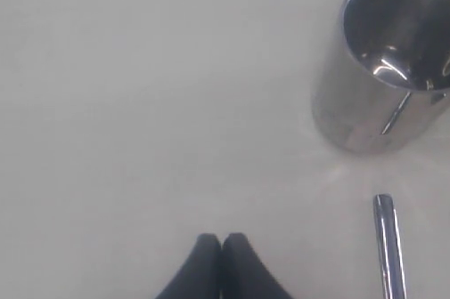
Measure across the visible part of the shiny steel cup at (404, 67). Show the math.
Physical size ≈ 6.9 cm
Endpoints: (343, 5), (445, 109)
Apparent size = √((445 − 343)² + (109 − 5)²) = 146 px
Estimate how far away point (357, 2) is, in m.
0.224
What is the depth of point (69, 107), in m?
0.288
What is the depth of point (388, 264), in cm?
24.2
